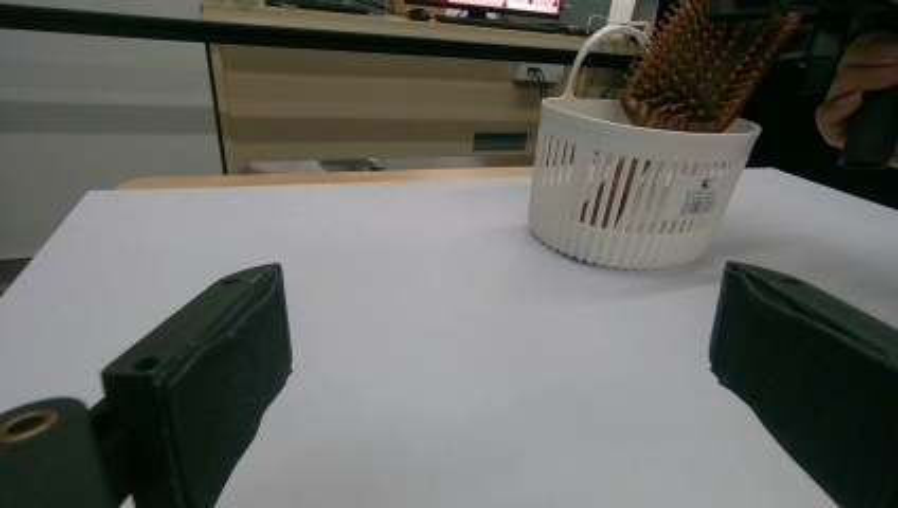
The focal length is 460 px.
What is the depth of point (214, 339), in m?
0.067
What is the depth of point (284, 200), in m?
0.389
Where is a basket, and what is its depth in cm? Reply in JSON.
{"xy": [634, 185], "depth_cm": 29.4}
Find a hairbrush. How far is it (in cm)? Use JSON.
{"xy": [699, 68], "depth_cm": 32.4}
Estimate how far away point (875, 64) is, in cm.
27.5
